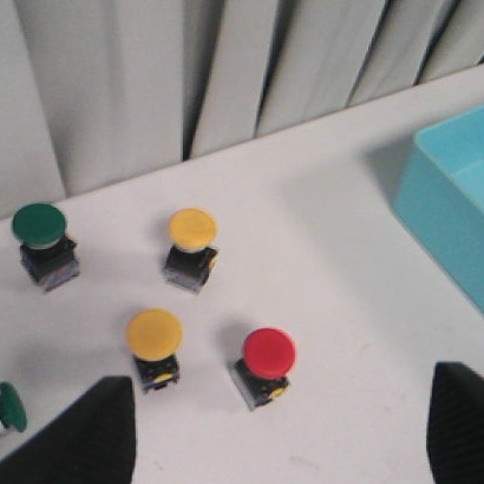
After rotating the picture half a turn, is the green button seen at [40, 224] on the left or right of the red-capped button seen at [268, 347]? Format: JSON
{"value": "right"}
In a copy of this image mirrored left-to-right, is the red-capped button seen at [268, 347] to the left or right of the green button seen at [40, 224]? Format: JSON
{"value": "left"}
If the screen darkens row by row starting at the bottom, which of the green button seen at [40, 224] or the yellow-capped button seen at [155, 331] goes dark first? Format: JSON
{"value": "the yellow-capped button"}
